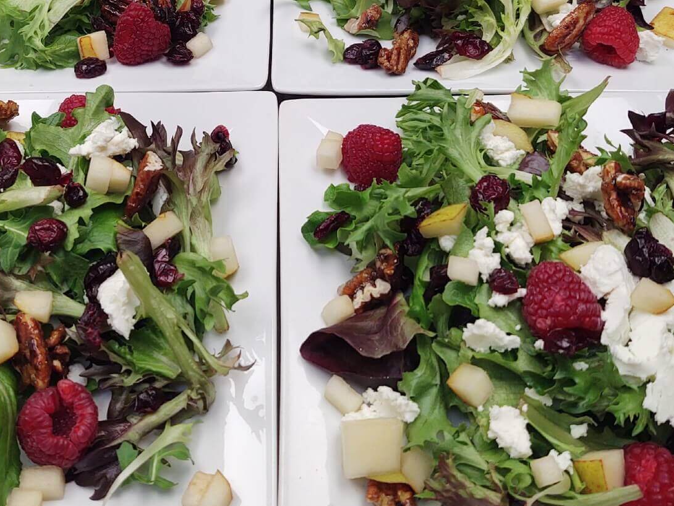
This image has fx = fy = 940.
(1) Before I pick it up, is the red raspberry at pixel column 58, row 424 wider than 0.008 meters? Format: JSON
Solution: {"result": true}
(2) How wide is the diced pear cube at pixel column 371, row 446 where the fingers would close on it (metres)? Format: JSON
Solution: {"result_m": 0.016}
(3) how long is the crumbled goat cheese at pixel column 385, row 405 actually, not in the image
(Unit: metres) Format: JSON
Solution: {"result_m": 0.020}
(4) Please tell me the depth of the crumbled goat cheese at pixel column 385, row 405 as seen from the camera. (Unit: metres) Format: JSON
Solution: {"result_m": 0.244}
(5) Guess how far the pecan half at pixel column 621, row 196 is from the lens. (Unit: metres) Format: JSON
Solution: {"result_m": 0.256}
